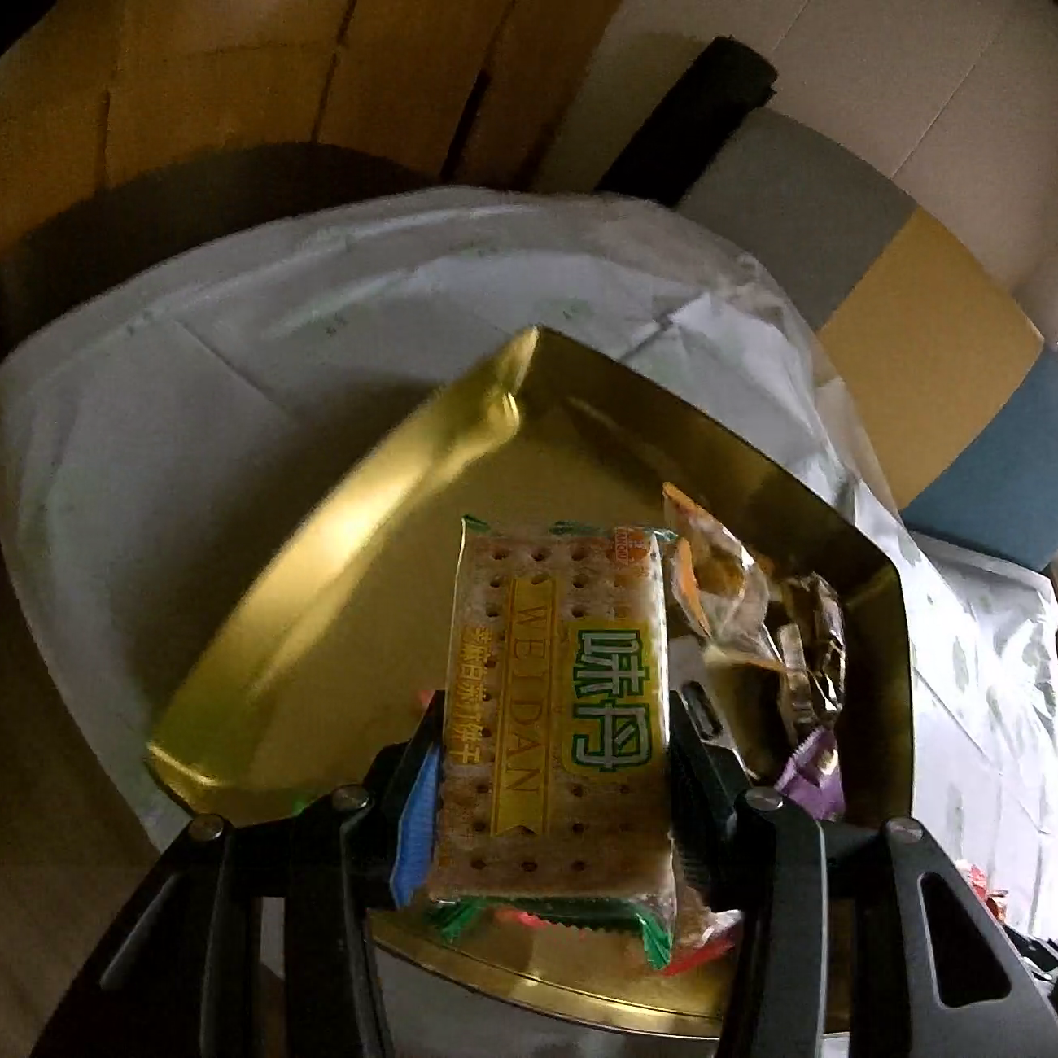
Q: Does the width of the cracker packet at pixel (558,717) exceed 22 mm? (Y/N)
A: Y.
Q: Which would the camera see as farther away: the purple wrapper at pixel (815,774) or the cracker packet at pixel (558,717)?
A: purple wrapper
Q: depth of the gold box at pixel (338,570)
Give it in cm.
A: 19.1
